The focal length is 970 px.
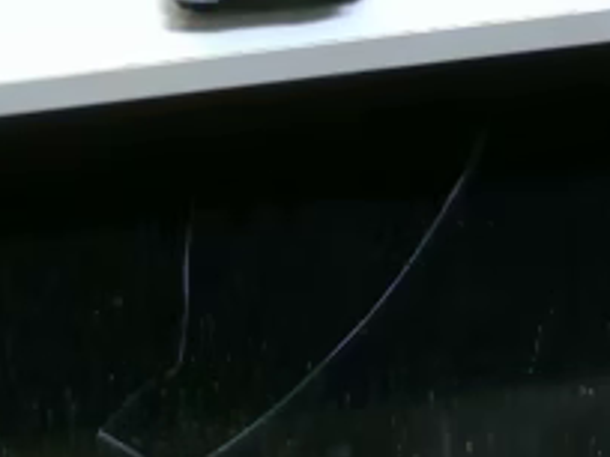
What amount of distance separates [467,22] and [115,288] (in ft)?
0.547

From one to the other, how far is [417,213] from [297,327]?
0.070m

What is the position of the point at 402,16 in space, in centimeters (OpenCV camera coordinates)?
(3.0, -6.6, 29.3)

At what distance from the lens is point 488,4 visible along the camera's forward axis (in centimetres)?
29.0

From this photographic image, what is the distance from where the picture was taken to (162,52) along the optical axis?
303mm

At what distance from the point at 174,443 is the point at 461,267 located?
4.45 inches

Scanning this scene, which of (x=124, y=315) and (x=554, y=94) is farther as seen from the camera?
(x=554, y=94)

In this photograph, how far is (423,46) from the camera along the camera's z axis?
0.945ft

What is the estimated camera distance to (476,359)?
1.005ft

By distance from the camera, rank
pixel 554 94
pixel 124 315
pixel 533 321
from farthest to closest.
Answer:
pixel 554 94
pixel 124 315
pixel 533 321

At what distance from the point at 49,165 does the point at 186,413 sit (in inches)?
6.89

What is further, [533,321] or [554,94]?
[554,94]

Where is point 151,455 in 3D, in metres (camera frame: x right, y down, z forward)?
(-0.045, 0.067, 0.303)

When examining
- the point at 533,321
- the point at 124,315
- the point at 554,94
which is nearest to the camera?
the point at 533,321

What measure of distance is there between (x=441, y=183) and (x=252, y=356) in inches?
4.21

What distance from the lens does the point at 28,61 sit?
1.023 feet

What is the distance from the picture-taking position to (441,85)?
436 mm

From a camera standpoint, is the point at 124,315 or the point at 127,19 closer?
the point at 127,19

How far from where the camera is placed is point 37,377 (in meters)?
0.339

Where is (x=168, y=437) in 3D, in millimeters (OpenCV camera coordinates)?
(-40, 63, 307)

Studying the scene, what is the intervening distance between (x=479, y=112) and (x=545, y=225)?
0.084 m

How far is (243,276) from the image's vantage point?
360 mm

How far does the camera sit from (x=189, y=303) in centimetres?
35.4
